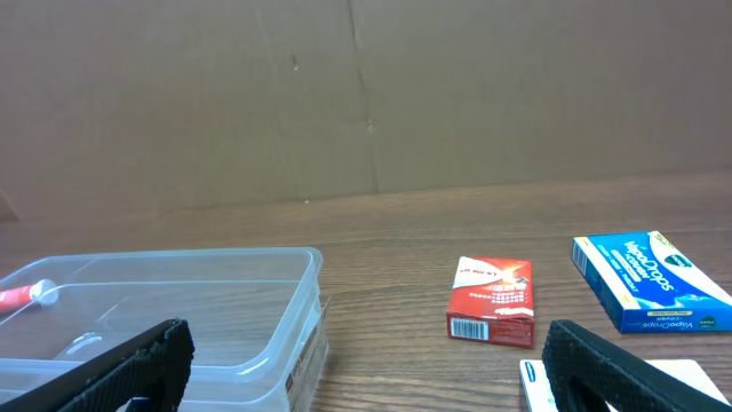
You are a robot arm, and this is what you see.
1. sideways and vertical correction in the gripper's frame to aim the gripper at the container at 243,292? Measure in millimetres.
117 mm left, then 154 mm down
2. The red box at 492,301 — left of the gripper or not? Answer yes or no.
no
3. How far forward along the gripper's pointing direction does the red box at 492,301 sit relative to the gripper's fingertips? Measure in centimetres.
18.8 cm
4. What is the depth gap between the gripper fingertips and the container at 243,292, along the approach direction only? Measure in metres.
0.217 m
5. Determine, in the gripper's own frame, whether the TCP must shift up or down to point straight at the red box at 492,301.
down
